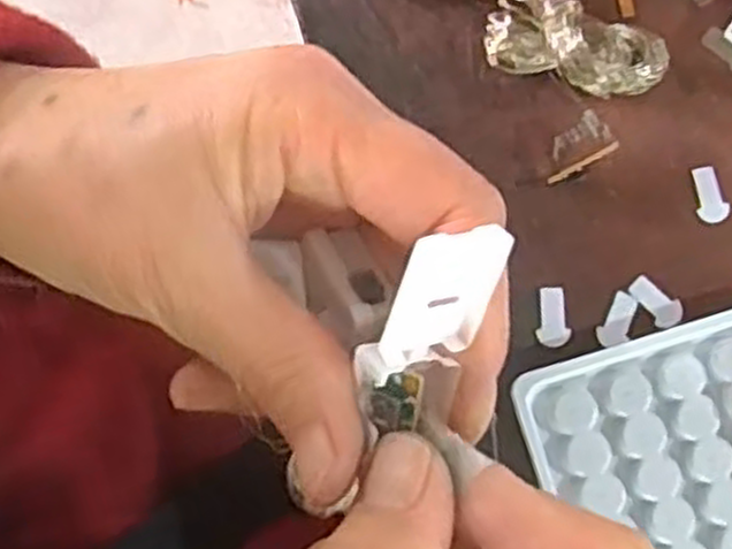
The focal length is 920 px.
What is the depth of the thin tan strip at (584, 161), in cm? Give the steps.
Opposite edges: (547, 183), (619, 144)
Physical size ~ 2.4 cm
Size in the image = sqrt((619 - 547)**2 + (183 - 144)**2) = 82 px
Distance = focal length * physical size / size in the image = 920 * 2.4 / 82 = 26.9 cm
